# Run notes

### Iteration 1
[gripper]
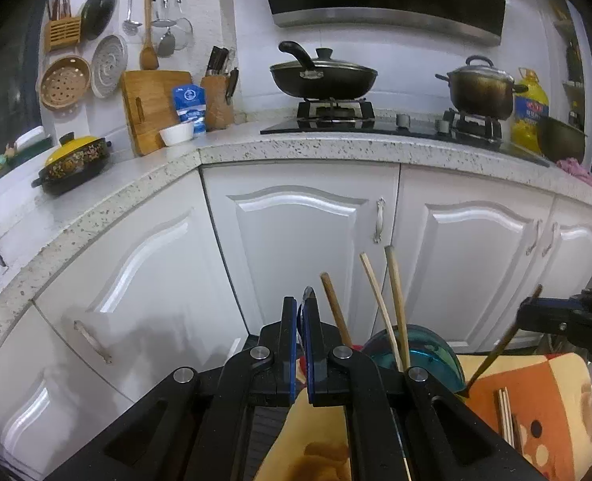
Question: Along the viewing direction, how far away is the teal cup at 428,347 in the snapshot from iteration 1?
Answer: Approx. 19.8 centimeters


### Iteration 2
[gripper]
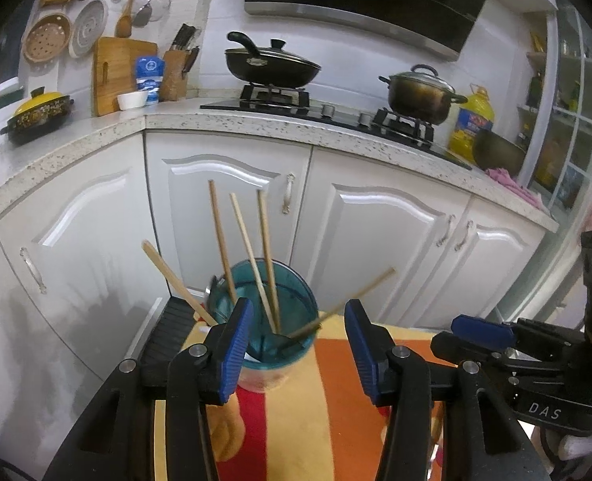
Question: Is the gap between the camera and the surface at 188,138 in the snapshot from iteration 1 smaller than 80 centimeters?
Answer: Yes

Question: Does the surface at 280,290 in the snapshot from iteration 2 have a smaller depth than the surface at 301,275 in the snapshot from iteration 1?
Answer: Yes

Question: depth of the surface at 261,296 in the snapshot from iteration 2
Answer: Approx. 28.5 centimeters

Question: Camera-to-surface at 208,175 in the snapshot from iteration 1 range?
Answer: Approx. 54.9 centimeters

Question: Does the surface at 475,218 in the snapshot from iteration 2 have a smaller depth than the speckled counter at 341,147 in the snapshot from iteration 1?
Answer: No

